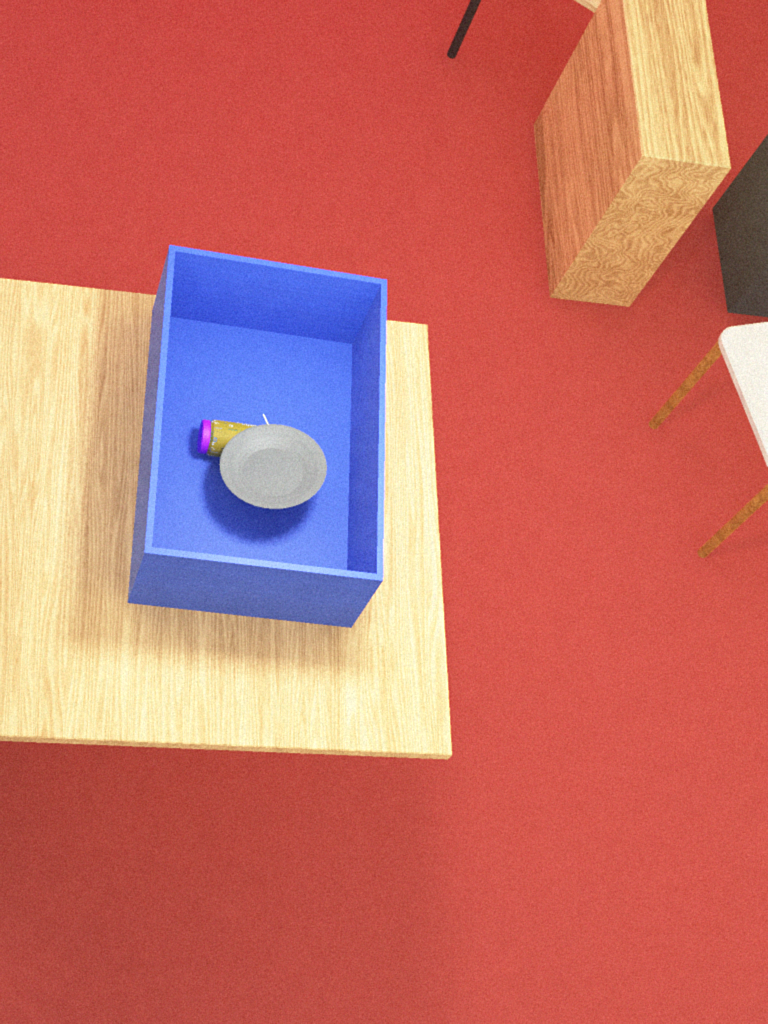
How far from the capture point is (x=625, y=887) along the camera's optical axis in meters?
3.90

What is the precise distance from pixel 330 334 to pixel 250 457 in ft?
1.14

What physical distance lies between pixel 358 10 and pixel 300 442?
223.2 centimetres

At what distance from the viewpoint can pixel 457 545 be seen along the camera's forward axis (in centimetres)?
417.1

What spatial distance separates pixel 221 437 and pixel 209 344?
0.784ft

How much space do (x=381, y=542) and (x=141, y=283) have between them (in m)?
1.67

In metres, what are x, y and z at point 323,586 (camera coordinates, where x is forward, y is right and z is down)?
(2.832, -0.102, 0.126)

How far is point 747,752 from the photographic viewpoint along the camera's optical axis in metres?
4.14

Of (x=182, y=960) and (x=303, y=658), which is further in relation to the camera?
(x=182, y=960)

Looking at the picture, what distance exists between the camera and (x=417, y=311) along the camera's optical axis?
443.8 cm

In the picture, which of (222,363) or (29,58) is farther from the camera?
(29,58)

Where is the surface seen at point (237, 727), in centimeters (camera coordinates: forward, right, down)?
(286.4, -25.0, 36.8)

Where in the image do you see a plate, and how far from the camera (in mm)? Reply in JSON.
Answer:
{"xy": [273, 466], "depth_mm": 3005}

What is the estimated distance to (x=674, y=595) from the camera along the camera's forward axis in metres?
4.28

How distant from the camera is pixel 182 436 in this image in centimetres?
306.9

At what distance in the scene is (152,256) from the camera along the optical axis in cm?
429.5

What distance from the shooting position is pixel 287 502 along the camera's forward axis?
2.95 meters

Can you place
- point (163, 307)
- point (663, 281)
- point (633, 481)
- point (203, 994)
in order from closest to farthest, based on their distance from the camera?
point (163, 307) < point (203, 994) < point (633, 481) < point (663, 281)
